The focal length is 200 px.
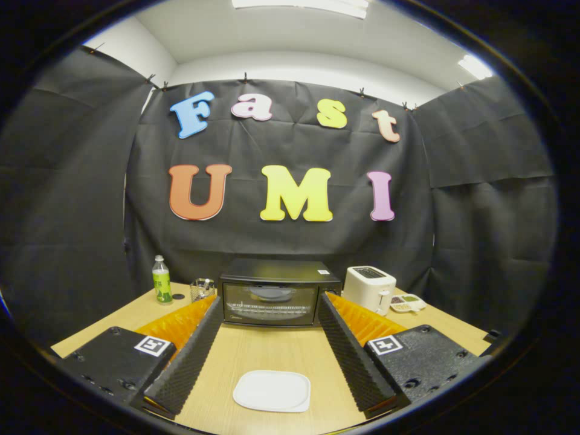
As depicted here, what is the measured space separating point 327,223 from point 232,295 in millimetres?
606

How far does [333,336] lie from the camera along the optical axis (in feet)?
0.328

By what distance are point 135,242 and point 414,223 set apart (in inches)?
61.11

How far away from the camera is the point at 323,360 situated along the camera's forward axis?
0.342 meters

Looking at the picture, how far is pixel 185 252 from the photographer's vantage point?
32.06 inches

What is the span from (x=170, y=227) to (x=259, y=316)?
25.45 inches

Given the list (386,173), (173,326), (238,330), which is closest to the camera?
(173,326)

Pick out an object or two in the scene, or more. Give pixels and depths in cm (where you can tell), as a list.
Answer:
- green bottle (161, 280): 52.8 cm
- oven (275, 293): 47.2 cm
- white toaster (369, 289): 53.6 cm
- white plate (272, 391)
- small tray (408, 302): 59.6 cm
- small wire basket (201, 290)

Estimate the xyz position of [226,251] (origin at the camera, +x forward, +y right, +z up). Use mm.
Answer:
(841, -281, -175)

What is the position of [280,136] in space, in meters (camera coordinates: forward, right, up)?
(0.971, -0.044, 0.492)

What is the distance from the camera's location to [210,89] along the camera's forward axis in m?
0.925

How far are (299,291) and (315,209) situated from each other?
54.0 centimetres

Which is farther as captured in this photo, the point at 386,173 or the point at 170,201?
the point at 386,173

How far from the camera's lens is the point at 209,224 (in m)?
0.854

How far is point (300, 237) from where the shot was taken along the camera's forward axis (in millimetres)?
906

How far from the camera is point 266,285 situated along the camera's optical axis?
470 mm

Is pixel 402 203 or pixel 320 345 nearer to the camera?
pixel 320 345

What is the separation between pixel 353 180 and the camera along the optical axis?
3.285 feet
